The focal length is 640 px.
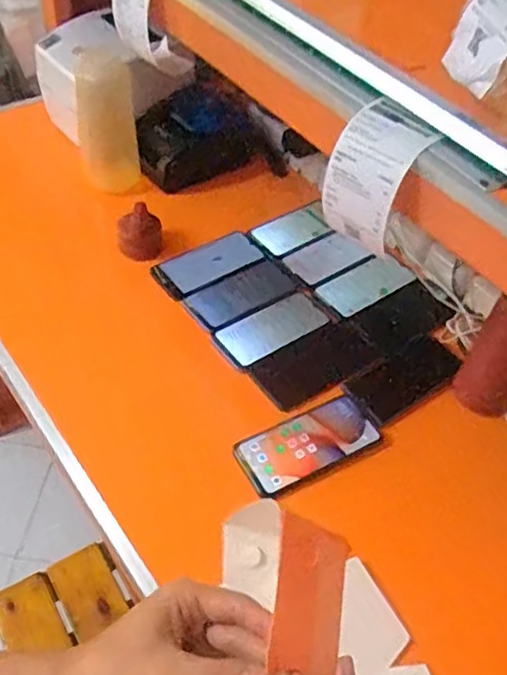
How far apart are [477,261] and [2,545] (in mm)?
1295

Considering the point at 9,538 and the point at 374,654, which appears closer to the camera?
the point at 374,654

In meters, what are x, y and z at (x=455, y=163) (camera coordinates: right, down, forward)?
(0.174, -0.150, 0.559)

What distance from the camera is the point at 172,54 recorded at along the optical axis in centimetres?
87.9

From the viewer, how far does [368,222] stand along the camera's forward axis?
1.977ft

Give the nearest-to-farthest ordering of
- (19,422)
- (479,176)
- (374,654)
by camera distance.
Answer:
(479,176), (374,654), (19,422)

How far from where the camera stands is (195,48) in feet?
2.876

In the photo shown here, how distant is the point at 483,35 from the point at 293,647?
1.726 feet

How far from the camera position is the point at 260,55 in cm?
89.5

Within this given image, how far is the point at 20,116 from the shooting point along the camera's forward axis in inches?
44.53

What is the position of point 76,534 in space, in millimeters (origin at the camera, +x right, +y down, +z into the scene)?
(-412, 459, 1465)

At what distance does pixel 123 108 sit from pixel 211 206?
0.215 meters

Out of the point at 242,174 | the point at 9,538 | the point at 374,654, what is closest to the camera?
the point at 374,654

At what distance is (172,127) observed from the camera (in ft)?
3.272

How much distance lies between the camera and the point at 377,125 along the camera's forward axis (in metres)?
0.585

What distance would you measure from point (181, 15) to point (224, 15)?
5.4 cm

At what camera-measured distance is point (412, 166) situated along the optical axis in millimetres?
559

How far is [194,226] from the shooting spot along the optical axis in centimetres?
112.0

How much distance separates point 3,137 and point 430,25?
0.738m

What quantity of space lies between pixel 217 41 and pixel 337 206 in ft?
1.277

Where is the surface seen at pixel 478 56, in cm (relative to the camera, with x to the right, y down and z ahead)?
(19.9, -25.0, 57.8)

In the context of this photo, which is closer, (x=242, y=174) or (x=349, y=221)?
(x=349, y=221)

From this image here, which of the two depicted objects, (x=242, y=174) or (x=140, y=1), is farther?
(x=242, y=174)
